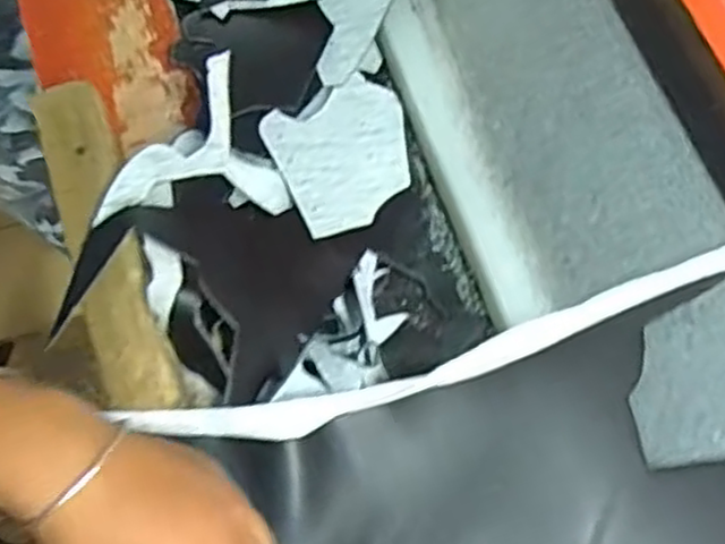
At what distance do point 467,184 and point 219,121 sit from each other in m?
0.161

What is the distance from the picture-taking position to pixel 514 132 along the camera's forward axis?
0.545 meters

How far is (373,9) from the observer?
0.574m

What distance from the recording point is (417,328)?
0.521 metres

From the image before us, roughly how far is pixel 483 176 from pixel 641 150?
0.110 meters

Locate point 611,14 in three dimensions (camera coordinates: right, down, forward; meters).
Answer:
(0.179, -0.185, 0.587)

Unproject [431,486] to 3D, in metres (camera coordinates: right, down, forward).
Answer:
(0.038, 0.120, 0.454)

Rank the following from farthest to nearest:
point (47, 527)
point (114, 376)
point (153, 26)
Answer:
1. point (153, 26)
2. point (114, 376)
3. point (47, 527)

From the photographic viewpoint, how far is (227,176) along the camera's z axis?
50.6 centimetres

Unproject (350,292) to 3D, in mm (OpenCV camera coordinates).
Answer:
(-8, 13, 515)

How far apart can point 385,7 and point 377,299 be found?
21.2 cm

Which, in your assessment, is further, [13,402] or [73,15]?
[73,15]

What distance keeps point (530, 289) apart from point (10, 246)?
1.313 metres

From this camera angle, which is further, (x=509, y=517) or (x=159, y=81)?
(x=159, y=81)

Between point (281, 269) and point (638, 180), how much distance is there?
0.784 ft

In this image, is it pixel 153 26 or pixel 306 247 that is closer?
pixel 306 247

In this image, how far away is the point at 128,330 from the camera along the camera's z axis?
452mm

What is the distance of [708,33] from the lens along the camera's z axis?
1.644 ft

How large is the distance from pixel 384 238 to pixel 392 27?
155 millimetres

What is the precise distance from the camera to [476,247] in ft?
1.680

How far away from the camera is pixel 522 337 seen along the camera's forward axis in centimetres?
48.3

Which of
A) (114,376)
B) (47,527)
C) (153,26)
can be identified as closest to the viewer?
(47,527)

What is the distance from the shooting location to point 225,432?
1.434 ft
